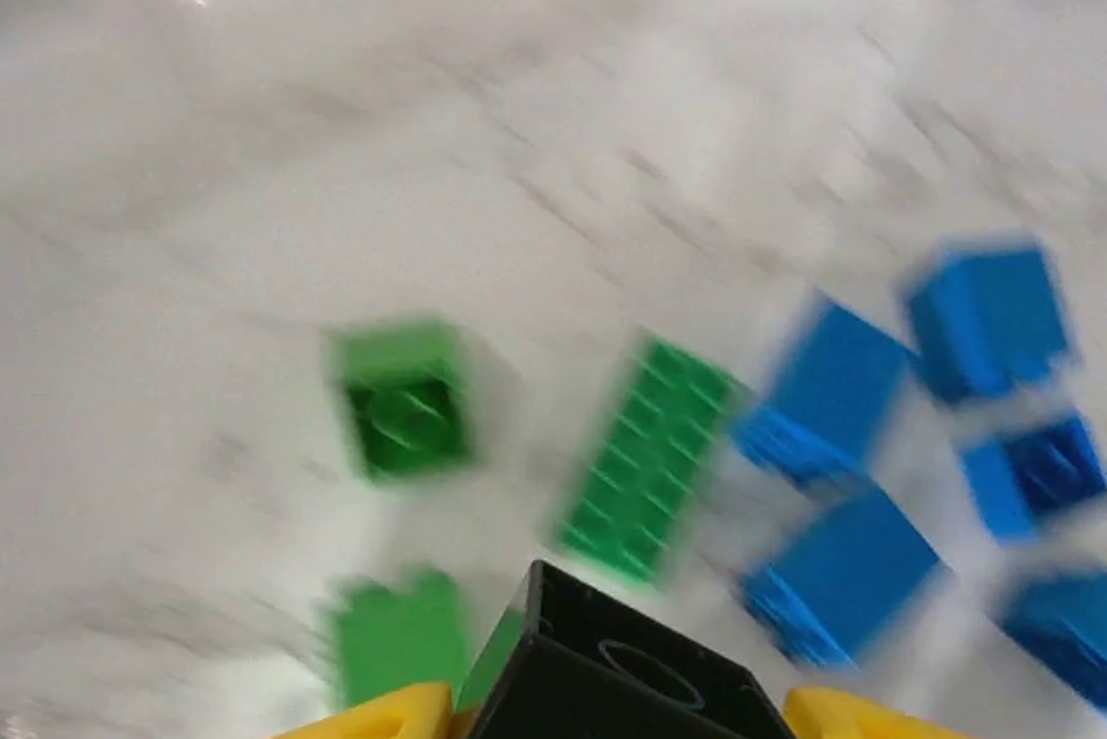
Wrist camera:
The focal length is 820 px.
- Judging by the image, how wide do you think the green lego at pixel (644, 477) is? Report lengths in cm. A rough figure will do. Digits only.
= 3
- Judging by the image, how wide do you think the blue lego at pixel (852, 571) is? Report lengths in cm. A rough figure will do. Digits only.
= 3
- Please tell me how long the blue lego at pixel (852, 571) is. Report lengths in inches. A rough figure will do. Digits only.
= 2
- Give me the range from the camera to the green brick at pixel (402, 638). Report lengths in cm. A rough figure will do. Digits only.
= 19
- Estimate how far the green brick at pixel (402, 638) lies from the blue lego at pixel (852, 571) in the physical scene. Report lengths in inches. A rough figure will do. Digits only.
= 4
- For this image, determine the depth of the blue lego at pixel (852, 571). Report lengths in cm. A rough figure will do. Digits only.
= 21
